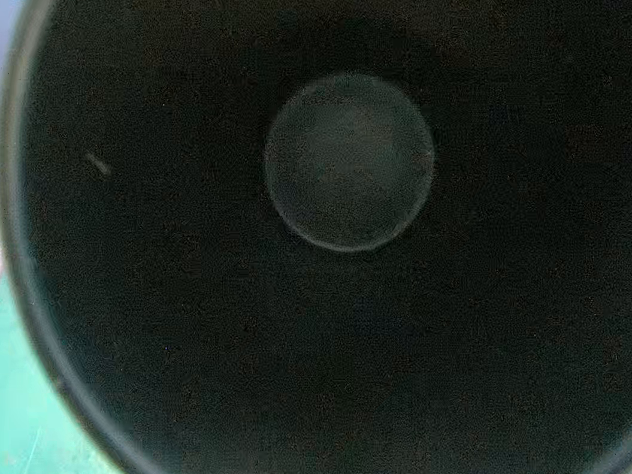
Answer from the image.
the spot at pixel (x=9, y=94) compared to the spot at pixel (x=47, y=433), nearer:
spot at pixel (x=9, y=94)
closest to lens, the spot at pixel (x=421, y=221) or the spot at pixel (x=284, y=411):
spot at pixel (x=284, y=411)
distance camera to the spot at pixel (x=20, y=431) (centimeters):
18.3
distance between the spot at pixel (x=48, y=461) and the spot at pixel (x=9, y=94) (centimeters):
19.5
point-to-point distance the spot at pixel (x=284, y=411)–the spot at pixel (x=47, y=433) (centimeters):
17.0
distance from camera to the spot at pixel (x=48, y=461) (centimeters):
18.4
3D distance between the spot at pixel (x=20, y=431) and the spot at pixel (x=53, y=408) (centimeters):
2.0
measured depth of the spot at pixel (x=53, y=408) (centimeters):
18.0
